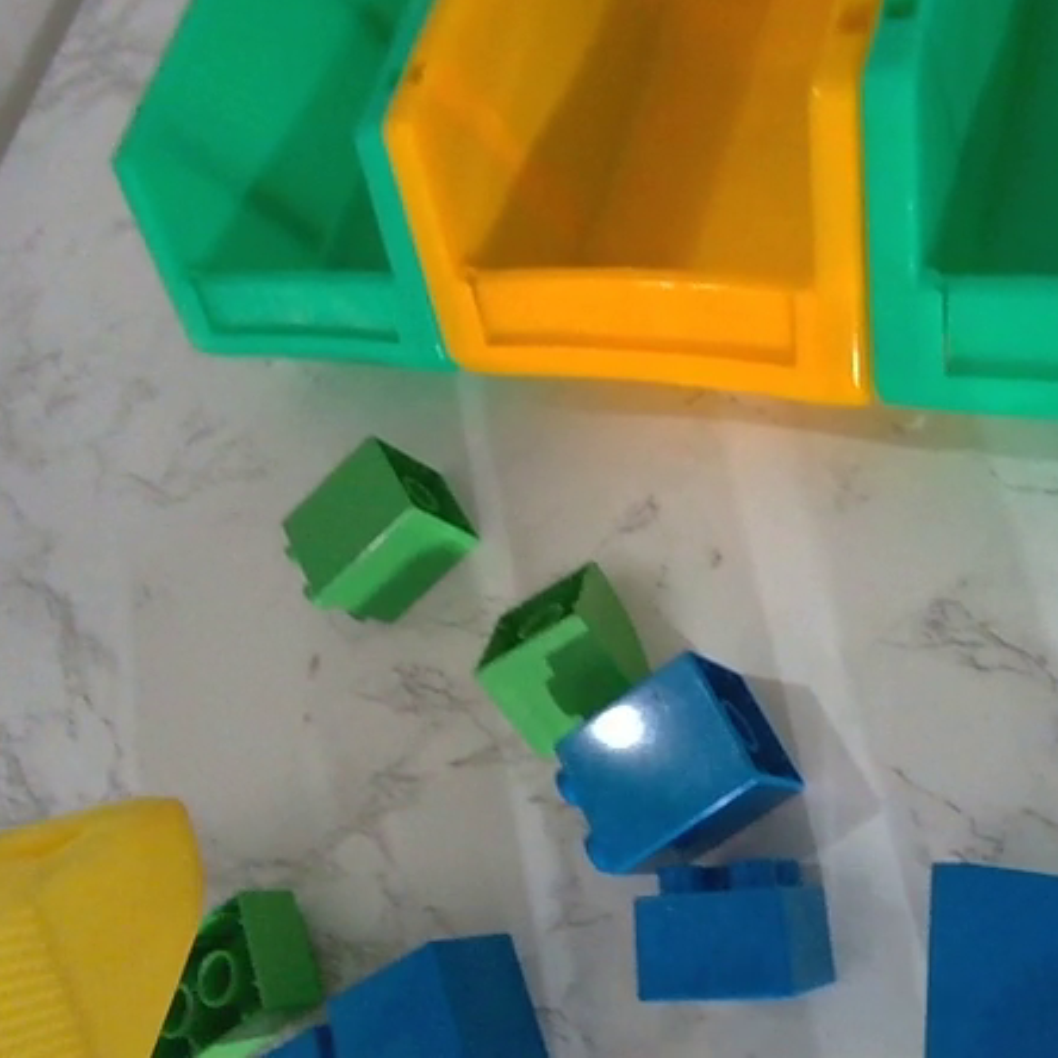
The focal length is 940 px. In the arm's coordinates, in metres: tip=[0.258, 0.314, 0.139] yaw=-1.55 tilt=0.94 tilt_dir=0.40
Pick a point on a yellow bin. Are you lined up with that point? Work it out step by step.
Yellow bin: pixel (625, 117)
Going straight down, the gripper lands at: (928, 886)
Error right in the picture ≈ -0.065 m
Error up in the picture ≈ 0.223 m
Picture right, in the arm's axes = (cos(yaw), sin(yaw)) = (cos(-1.55), sin(-1.55)) = (0.021, -1.000)
Picture up, in the arm's axes = (-sin(yaw), cos(yaw)) = (1.000, 0.021)
Move = error right * picture right + error up * picture up = -0.065 * (0.021, -1.000) + 0.223 * (1.000, 0.021) = (0.222, 0.070) m
New position = tip + move = (0.258, 0.314) + (0.222, 0.070) = (0.480, 0.384) m
Length of the move = sqrt(0.222^2 + 0.070^2) = 0.233 m
Lined up (within 0.02 m)? 0.233 >= 0.02, so no
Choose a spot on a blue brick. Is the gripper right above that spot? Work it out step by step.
Blue brick: pixel (680, 766)
Going straight down, the gripper lands at: (928, 886)
Error right in the picture ≈ -0.043 m
Error up in the picture ≈ 0.023 m
Picture right, in the arm's axes = (cos(yaw), sin(yaw)) = (cos(-1.55), sin(-1.55)) = (0.021, -1.000)
Picture up, in the arm's axes = (-sin(yaw), cos(yaw)) = (1.000, 0.021)
Move = error right * picture right + error up * picture up = -0.043 * (0.021, -1.000) + 0.023 * (1.000, 0.021) = (0.022, 0.043) m
New position = tip + move = (0.258, 0.314) + (0.022, 0.043) = (0.280, 0.357) m
Length of the move = sqrt(0.022^2 + 0.043^2) = 0.048 m
Lined up (within 0.02 m)? 0.048 >= 0.02, so no
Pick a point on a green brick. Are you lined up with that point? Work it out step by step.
Green brick: pixel (251, 980)
Going straight down, the gripper lands at: (928, 886)
Error right in the picture ≈ -0.168 m
Error up in the picture ≈ -0.023 m
Picture right, in the arm's axes = (cos(yaw), sin(yaw)) = (cos(-1.55), sin(-1.55)) = (0.021, -1.000)
Picture up, in the arm's axes = (-sin(yaw), cos(yaw)) = (1.000, 0.021)
Move = error right * picture right + error up * picture up = -0.168 * (0.021, -1.000) + (-0.023) * (1.000, 0.021) = (-0.027, 0.168) m
New position = tip + move = (0.258, 0.314) + (-0.027, 0.168) = (0.231, 0.482) m
Length of the move = sqrt((-0.027)^2 + 0.168^2) = 0.170 m
Lined up (within 0.02 m)? 0.170 >= 0.02, so no
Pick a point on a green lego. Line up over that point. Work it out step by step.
Green lego: pixel (563, 658)
Going straight down, the gripper lands at: (928, 886)
Error right in the picture ≈ -0.074 m
Error up in the picture ≈ 0.050 m
Picture right, in the arm's axes = (cos(yaw), sin(yaw)) = (cos(-1.55), sin(-1.55)) = (0.021, -1.000)
Picture up, in the arm's axes = (-sin(yaw), cos(yaw)) = (1.000, 0.021)
Move = error right * picture right + error up * picture up = -0.074 * (0.021, -1.000) + 0.050 * (1.000, 0.021) = (0.048, 0.075) m
New position = tip + move = (0.258, 0.314) + (0.048, 0.075) = (0.306, 0.389) m
Length of the move = sqrt(0.048^2 + 0.075^2) = 0.089 m
Lined up before moving (within 0.02 m)? 0.089 >= 0.02, so no
